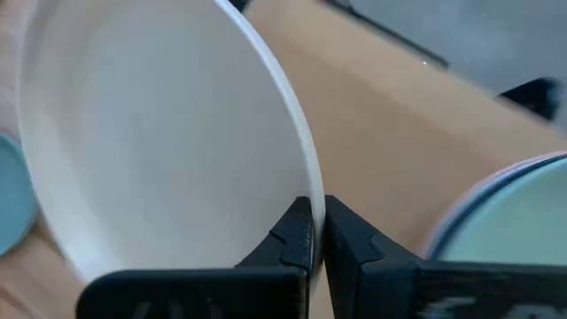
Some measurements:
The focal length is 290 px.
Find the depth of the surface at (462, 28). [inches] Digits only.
37.4
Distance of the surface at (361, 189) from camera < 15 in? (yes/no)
Yes
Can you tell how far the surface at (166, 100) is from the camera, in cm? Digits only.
13.0
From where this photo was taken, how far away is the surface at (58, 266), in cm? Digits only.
39.8
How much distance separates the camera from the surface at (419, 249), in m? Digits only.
0.186
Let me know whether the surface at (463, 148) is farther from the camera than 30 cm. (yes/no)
No
